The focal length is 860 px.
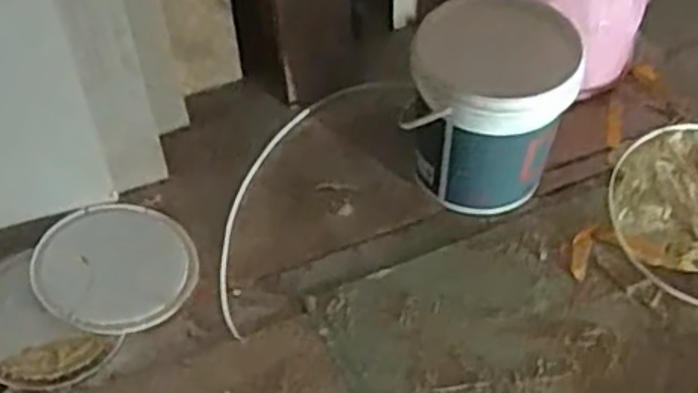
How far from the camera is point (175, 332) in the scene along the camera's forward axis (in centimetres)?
157.4

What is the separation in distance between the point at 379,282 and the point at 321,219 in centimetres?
19.5

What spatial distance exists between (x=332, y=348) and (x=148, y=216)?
46.8 cm

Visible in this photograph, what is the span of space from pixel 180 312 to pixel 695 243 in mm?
1040

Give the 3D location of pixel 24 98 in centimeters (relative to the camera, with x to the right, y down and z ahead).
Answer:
(-65.5, -19.8, 172.4)

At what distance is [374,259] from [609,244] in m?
0.47

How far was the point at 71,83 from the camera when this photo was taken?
1.70m

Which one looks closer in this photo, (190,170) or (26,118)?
(26,118)

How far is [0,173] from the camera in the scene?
1.72 meters

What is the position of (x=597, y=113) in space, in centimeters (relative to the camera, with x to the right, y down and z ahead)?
(58.1, -19.2, 208.1)

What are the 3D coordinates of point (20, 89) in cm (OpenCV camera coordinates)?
(-66.6, -21.7, 173.0)

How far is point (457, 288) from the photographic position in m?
1.67

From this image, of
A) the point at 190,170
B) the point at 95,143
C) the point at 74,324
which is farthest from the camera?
the point at 190,170

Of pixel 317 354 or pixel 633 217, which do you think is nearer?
pixel 317 354

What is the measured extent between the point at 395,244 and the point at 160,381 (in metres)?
0.53

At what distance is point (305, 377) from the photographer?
151.6cm

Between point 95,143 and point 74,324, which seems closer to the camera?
point 74,324

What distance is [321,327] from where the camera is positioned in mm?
1589

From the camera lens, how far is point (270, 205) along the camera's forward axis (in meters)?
1.83

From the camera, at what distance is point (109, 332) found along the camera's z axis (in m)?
1.55

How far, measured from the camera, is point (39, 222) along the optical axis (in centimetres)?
169.3

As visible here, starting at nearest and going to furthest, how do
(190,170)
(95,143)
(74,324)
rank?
(74,324) < (95,143) < (190,170)

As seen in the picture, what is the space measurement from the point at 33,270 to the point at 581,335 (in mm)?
1023
